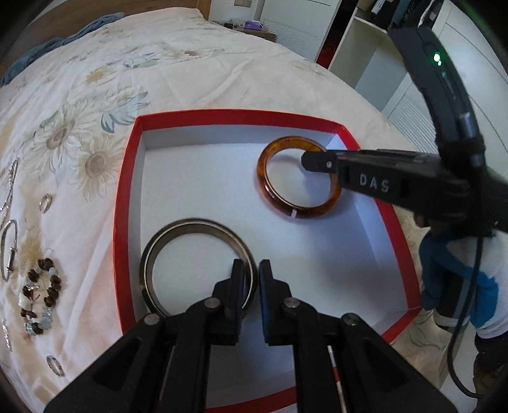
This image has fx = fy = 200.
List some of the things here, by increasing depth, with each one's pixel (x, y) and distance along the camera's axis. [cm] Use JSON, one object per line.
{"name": "silver ring", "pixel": [173, 230], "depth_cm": 12.2}
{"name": "amber brown bangle", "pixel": [288, 208], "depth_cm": 14.7}
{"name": "red white box", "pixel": [355, 257], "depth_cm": 14.9}

